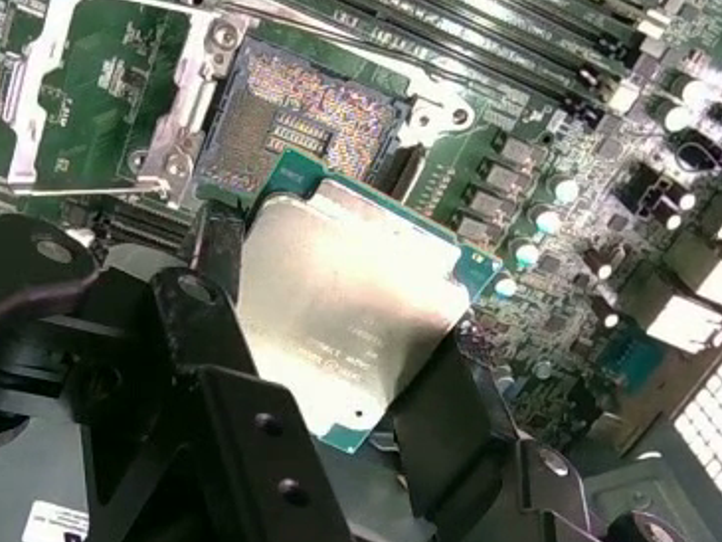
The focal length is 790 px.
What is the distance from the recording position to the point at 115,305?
10.8cm

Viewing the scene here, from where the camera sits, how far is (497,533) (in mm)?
110

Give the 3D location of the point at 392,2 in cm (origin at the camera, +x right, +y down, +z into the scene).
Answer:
(0.9, -8.3, 25.4)

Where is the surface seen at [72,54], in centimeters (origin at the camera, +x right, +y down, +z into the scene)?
(-9.3, -7.0, 25.2)

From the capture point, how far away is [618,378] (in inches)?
12.73

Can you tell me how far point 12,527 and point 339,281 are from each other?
0.12 meters

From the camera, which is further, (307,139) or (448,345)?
(307,139)

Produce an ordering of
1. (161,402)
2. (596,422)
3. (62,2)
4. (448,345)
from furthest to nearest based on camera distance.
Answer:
(596,422)
(62,2)
(448,345)
(161,402)

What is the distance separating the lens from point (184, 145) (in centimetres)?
26.4

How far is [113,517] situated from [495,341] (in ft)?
0.78

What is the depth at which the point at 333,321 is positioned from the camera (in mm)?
147

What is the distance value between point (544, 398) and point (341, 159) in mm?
137

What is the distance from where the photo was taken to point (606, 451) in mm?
314

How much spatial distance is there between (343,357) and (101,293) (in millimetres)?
55

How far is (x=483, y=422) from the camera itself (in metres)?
0.13

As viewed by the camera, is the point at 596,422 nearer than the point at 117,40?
No

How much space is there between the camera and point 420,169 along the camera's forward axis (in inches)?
10.80

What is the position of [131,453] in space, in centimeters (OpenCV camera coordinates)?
(-3.0, 2.4, 9.8)

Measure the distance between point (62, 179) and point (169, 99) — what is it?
0.157ft

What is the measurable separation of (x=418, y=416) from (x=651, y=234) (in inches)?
7.32

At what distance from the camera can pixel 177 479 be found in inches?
3.43

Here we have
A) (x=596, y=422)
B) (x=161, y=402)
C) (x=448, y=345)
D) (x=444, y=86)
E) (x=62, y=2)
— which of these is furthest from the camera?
(x=596, y=422)

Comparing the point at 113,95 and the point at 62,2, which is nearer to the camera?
the point at 62,2
